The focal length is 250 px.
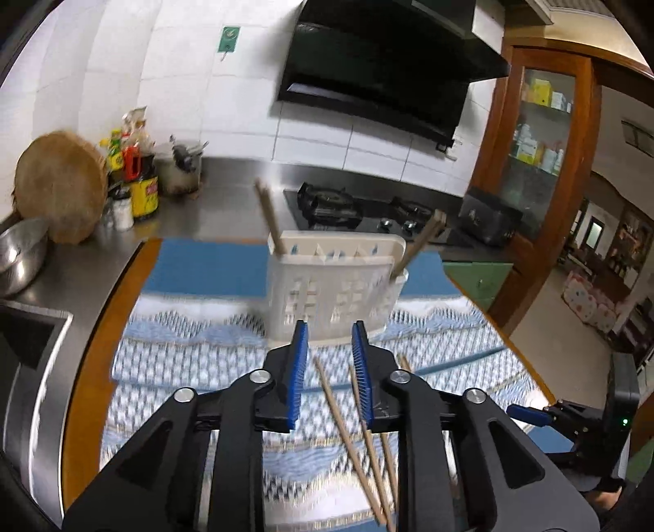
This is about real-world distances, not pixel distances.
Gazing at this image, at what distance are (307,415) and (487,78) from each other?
56.36 inches

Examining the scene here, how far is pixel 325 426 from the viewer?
246mm

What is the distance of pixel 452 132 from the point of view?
1072mm

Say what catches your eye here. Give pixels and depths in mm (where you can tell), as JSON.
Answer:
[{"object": "gas hob", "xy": [359, 206], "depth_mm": 911}, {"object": "round chopping block", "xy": [59, 186]}, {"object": "white slotted utensil holder", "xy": [333, 284], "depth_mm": 295}, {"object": "steel bowl", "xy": [19, 254]}]

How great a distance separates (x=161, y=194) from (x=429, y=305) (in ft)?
3.003

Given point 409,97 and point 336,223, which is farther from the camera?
point 409,97

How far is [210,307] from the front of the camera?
359 mm

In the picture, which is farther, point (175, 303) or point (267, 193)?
point (175, 303)

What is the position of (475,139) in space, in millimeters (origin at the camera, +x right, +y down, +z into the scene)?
(873, -754, 1200)

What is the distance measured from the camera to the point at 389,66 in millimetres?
804

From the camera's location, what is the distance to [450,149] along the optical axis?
1202 mm

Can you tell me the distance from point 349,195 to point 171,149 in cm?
69.1

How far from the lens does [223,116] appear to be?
836 mm

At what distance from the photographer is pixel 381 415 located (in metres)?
0.063

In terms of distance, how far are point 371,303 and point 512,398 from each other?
310mm

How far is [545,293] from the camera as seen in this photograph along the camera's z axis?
148.8cm

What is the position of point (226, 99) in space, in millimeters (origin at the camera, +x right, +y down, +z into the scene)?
(-418, -667, 798)

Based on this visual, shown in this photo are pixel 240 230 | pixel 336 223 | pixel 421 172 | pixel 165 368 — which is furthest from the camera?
pixel 421 172
